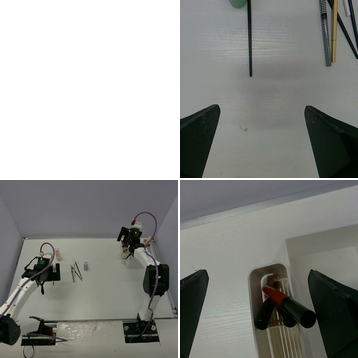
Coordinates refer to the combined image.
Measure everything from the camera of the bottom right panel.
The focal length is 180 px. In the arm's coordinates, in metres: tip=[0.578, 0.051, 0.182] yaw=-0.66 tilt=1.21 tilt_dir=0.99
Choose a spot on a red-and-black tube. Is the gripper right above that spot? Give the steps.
Red-and-black tube: at (275, 295)
Where the gripper would land: (268, 285)
Error right in the picture ~ 0.010 m
Error up in the picture ~ -0.014 m
Picture right, in the arm's axes = (cos(yaw), sin(yaw)) = (cos(-0.66), sin(-0.66)) = (0.790, -0.613)
Picture up, in the arm's axes = (-sin(yaw), cos(yaw)) = (0.613, 0.790)
Move = error right * picture right + error up * picture up = 0.010 * (0.790, -0.613) + (-0.014) * (0.613, 0.790) = (-0.001, -0.017) m
New position = tip + move = (0.578, 0.051) + (-0.001, -0.017) = (0.577, 0.034) m
Distance to move = sqrt((-0.001)**2 + (-0.017)**2) = 0.017 m
Lined up (within 0.02 m)? 0.017 < 0.02, so yes
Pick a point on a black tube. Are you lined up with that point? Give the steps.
Black tube: at (262, 316)
Where the gripper would land: (268, 285)
Error right in the picture ~ -0.004 m
Error up in the picture ~ -0.034 m
Picture right, in the arm's axes = (cos(yaw), sin(yaw)) = (cos(-0.66), sin(-0.66)) = (0.790, -0.613)
Picture up, in the arm's axes = (-sin(yaw), cos(yaw)) = (0.613, 0.790)
Move = error right * picture right + error up * picture up = -0.004 * (0.790, -0.613) + (-0.034) * (0.613, 0.790) = (-0.024, -0.024) m
New position = tip + move = (0.578, 0.051) + (-0.024, -0.024) = (0.554, 0.027) m
Distance to move = sqrt((-0.024)**2 + (-0.024)**2) = 0.034 m
Lined up (within 0.02 m)? 0.034 >= 0.02, so no
